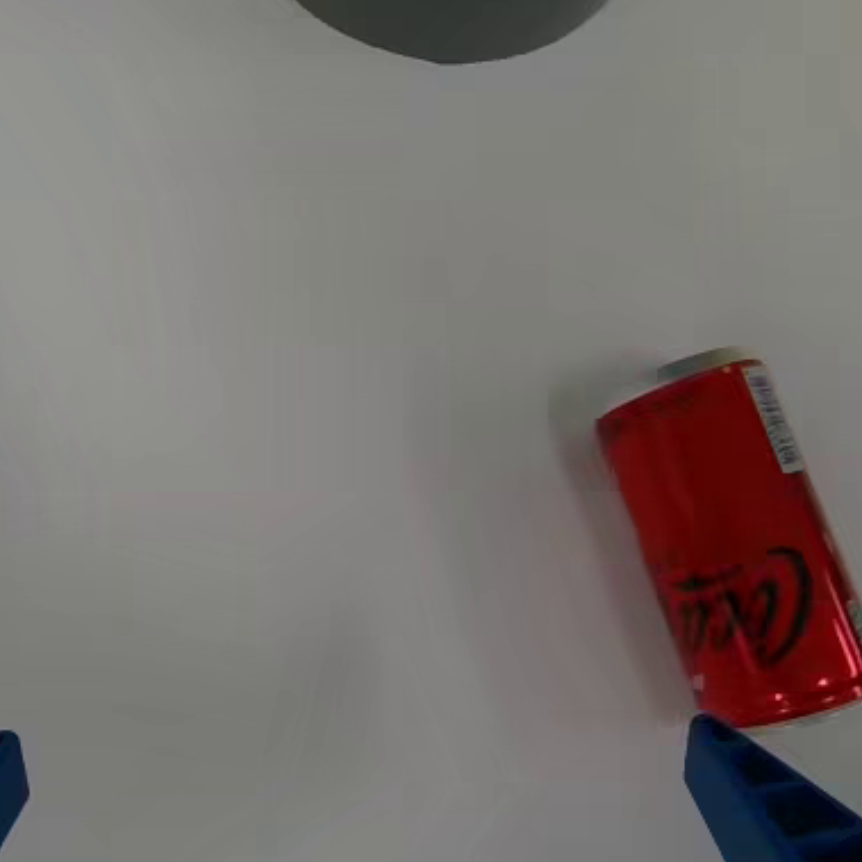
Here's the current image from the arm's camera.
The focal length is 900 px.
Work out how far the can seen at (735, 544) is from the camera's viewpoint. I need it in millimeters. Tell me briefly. Measured from the camera, the can seen at (735, 544) is 246 millimeters away.
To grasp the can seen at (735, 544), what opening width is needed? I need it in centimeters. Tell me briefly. The real-world width of the can seen at (735, 544) is close to 5.0 centimeters.
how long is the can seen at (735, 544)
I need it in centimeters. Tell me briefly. Taking its longest dimension, the can seen at (735, 544) measures about 10.3 centimeters.
